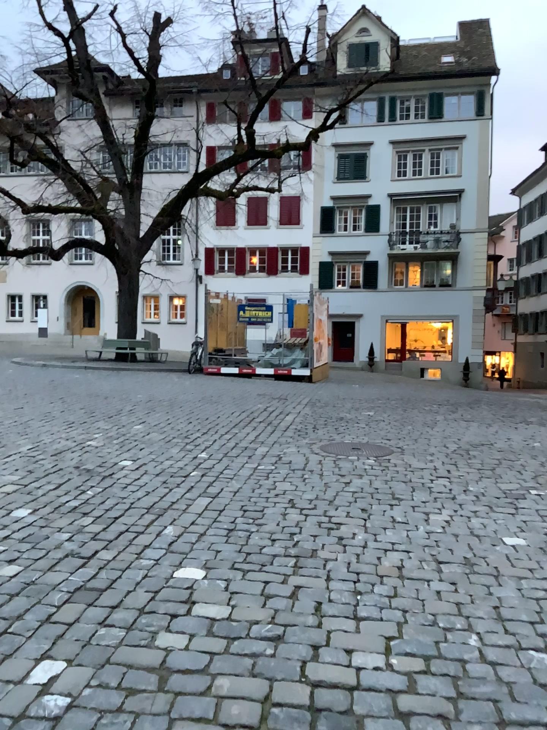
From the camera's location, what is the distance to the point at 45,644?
251 cm

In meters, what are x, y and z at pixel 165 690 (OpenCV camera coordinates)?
(-0.39, 1.21, 2.21)

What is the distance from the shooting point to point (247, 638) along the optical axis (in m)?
2.57

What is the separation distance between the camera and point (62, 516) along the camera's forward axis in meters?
4.05

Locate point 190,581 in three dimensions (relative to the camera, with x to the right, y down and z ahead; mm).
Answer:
(-419, 1156, 3123)

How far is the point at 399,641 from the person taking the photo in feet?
8.54

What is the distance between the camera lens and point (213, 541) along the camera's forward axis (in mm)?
3703

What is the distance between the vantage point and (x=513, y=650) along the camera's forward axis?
2555mm

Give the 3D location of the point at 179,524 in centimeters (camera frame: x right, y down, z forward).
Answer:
(-61, 110, 399)

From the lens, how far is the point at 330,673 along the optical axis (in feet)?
7.72

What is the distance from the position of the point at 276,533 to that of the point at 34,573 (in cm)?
145

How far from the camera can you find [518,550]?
12.1 ft

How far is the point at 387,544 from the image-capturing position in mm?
3725

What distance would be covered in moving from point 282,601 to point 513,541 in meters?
1.72

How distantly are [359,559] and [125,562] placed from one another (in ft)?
4.33
